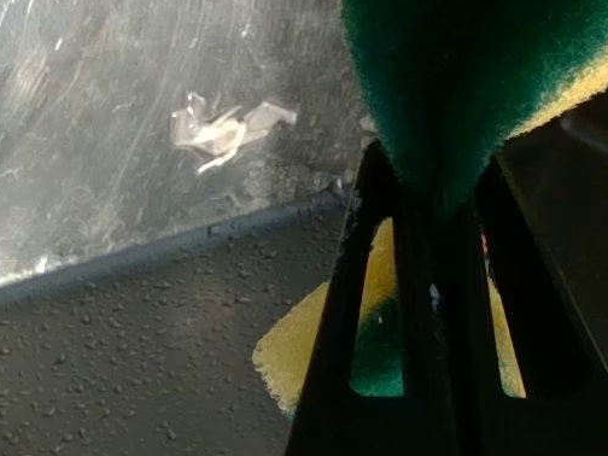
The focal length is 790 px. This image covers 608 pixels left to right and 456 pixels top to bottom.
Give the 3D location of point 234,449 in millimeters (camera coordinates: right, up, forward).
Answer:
(-27, -90, 328)

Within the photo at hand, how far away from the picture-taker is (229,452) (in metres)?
0.327

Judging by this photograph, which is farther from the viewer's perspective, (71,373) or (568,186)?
(568,186)

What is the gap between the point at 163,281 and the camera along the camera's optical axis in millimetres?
402

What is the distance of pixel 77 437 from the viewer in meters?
0.325

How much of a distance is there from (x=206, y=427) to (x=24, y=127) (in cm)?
15.1

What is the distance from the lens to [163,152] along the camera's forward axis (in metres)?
0.394

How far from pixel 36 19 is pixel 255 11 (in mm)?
105

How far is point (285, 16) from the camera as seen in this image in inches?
15.68

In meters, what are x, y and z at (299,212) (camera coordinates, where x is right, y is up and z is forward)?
(-0.001, 0.009, 0.458)

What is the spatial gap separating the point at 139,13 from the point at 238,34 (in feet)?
0.175

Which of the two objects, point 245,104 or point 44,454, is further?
point 245,104

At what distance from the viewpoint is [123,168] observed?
0.385m

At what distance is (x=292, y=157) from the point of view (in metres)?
0.442

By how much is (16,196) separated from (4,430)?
0.101m

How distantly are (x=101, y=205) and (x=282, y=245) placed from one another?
0.100m

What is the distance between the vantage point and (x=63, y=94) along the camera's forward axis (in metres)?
0.352

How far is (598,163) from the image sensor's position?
53.4 centimetres

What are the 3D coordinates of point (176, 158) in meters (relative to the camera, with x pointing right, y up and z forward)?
(-0.063, 0.035, 0.400)

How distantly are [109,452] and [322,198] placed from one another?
0.200m
